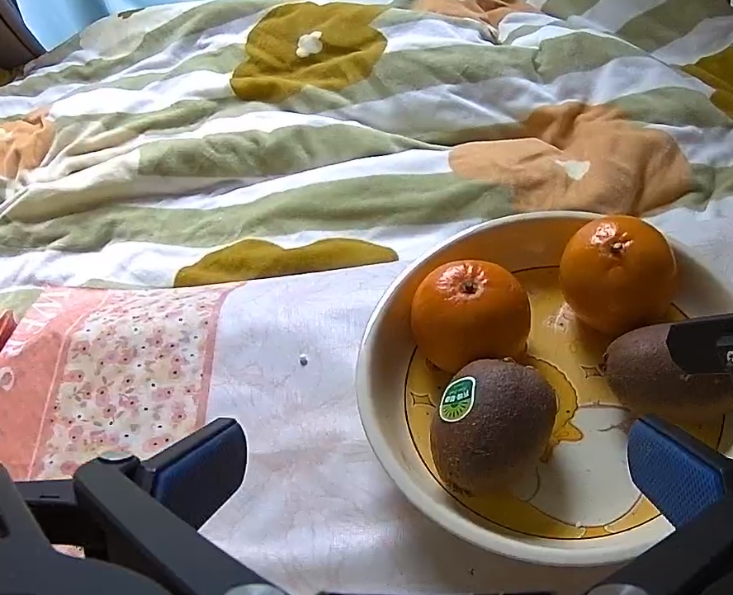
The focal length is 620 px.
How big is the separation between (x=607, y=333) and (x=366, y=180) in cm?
45.3

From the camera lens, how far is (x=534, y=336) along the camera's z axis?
0.317 meters

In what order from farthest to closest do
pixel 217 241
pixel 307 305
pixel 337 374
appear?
1. pixel 217 241
2. pixel 307 305
3. pixel 337 374

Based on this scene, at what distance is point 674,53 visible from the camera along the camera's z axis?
845 mm

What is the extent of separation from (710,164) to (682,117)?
81 millimetres

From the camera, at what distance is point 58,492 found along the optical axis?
0.094m

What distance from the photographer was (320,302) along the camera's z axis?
0.370 meters

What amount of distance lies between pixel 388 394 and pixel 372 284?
0.331 feet

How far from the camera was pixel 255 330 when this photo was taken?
36.2cm

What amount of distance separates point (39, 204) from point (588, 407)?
81.6 cm

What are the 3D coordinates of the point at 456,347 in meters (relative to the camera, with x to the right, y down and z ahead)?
(0.042, 0.024, 0.286)

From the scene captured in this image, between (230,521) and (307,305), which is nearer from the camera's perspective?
(230,521)

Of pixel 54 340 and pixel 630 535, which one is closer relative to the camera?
pixel 630 535

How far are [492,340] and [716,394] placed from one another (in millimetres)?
108

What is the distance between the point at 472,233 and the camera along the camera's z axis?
337 millimetres

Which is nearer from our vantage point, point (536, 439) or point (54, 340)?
point (536, 439)

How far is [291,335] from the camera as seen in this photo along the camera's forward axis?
355 mm

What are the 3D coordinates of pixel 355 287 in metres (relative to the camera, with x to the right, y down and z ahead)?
(-0.007, -0.006, 0.379)

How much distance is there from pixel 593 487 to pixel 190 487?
0.200 m

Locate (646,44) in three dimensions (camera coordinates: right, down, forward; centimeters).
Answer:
(45.4, -42.1, 87.9)

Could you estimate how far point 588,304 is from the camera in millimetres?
289

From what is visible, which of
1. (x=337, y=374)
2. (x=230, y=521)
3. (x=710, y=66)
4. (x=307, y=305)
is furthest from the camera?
(x=710, y=66)

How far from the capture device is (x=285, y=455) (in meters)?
0.304
